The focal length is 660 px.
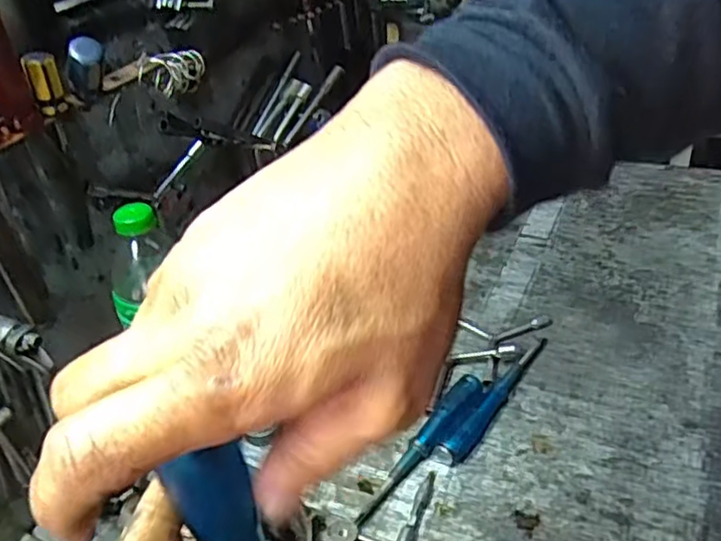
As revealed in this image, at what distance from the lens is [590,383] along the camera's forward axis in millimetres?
689

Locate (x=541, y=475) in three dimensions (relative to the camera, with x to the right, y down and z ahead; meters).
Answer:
(0.167, 0.189, 0.604)

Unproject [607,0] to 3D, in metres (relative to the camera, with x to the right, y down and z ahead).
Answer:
(0.078, -0.085, 0.206)

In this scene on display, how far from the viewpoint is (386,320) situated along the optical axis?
184mm

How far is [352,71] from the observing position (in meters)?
0.933

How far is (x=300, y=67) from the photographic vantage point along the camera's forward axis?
2.699 feet

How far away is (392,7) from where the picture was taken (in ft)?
2.865

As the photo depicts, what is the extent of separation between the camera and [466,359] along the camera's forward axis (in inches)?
28.44

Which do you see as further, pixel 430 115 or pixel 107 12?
pixel 107 12

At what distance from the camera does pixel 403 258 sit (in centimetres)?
18.3

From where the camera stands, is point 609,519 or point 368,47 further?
point 368,47

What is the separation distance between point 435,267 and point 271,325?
1.91 inches

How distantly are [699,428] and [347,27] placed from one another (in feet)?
2.167

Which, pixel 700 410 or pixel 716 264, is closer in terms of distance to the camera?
pixel 700 410

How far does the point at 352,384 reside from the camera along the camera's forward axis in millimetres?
184

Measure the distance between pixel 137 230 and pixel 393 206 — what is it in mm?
387

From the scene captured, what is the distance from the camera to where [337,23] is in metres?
0.881

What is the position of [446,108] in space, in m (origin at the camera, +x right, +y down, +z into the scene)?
(0.025, -0.046, 0.187)

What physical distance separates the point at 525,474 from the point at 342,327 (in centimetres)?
48.7

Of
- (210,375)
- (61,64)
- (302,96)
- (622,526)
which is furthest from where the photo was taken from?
(302,96)

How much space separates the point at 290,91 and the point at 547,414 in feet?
1.479

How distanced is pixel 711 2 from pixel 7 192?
1.618 ft

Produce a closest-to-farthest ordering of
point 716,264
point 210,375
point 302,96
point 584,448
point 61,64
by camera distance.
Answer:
point 210,375, point 61,64, point 584,448, point 302,96, point 716,264
